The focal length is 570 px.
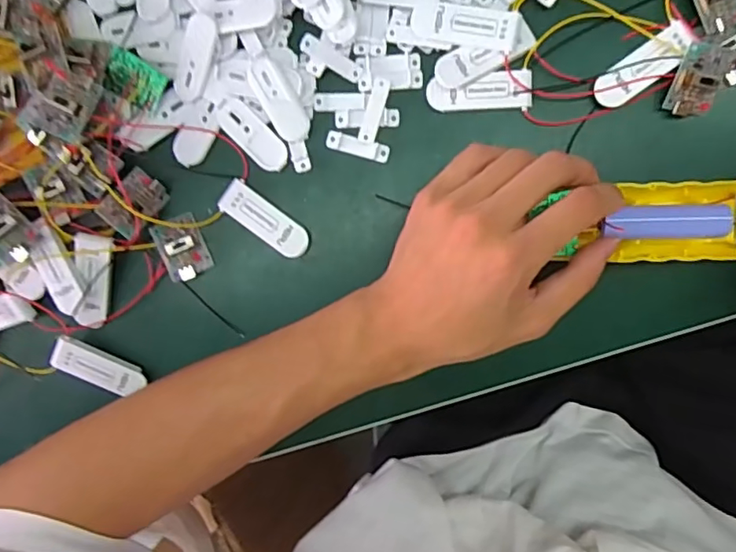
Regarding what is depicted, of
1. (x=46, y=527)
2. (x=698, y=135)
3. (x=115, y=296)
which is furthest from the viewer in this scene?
(x=115, y=296)

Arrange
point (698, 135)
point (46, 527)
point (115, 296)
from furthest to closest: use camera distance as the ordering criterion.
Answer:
point (115, 296)
point (698, 135)
point (46, 527)

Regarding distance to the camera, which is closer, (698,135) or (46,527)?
(46,527)

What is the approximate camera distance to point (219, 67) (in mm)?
320

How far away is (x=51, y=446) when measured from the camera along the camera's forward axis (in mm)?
312

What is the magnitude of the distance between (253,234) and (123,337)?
0.341ft

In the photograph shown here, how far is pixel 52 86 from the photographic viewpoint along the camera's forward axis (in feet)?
0.992

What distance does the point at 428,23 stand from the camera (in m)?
0.305

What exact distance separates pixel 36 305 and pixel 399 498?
0.274 m

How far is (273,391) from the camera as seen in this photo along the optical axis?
0.290 m

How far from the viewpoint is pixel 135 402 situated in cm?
30.9

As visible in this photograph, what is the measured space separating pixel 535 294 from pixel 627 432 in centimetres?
22.2

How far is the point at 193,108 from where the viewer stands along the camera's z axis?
330 mm

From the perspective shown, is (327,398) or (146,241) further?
(146,241)

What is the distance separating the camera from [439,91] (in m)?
0.316

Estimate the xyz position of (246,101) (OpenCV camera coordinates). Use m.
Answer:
(-0.069, -0.100, 0.324)

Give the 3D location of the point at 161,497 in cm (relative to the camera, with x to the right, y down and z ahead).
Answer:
(-10.4, 11.2, 28.6)

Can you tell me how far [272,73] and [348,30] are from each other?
0.049m

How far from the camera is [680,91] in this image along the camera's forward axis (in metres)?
0.303

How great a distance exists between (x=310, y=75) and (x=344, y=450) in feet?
1.996

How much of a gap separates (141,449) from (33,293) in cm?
11.8

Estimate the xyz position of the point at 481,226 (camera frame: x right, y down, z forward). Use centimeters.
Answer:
(5.2, -2.2, 25.7)
